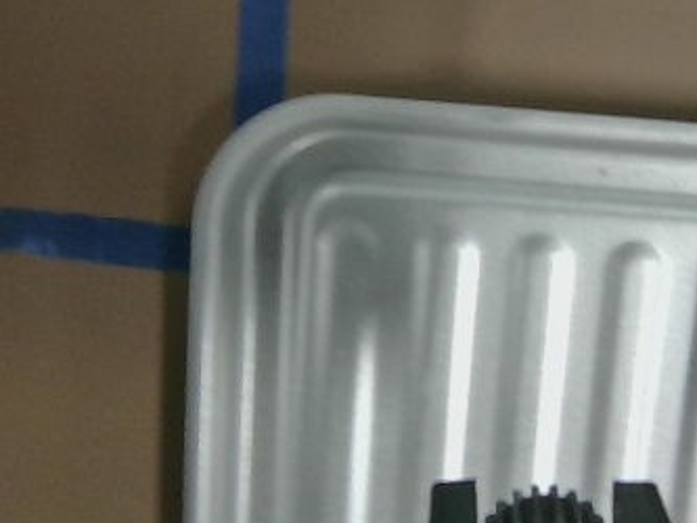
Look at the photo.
Point (91, 172) is how far from the camera?
=> About 20.9 cm
Please report the distance between the lens and point (76, 155).
=> About 20.9 cm
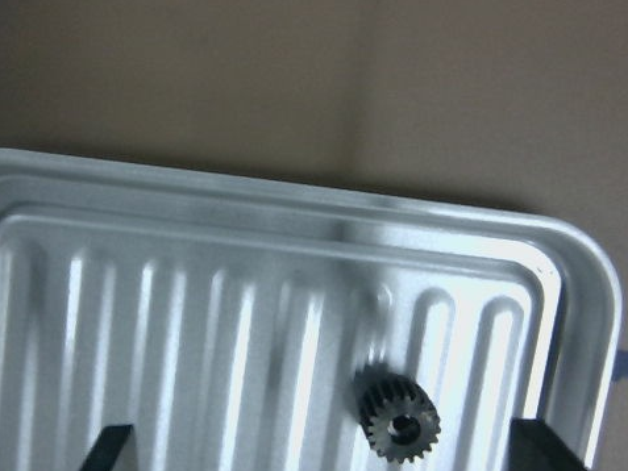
Point (441, 142) is how far from the camera?
=> About 18.2 cm
Please report the distance between the lens and point (217, 251).
=> About 17.8 cm
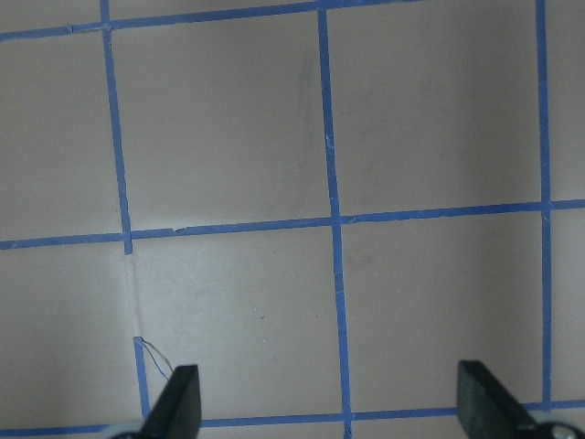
Point (113, 121) is how far from the camera?
=> About 48.9 cm
Please report the distance between the lens and point (344, 139).
=> About 48.2 cm
